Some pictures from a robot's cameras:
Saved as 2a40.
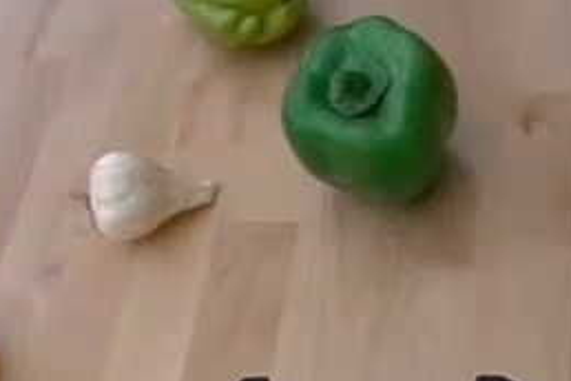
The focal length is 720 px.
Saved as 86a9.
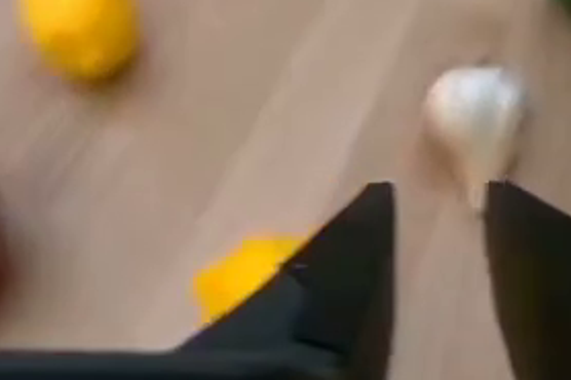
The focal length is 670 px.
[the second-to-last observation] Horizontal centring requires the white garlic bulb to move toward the right.
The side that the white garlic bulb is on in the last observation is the right.
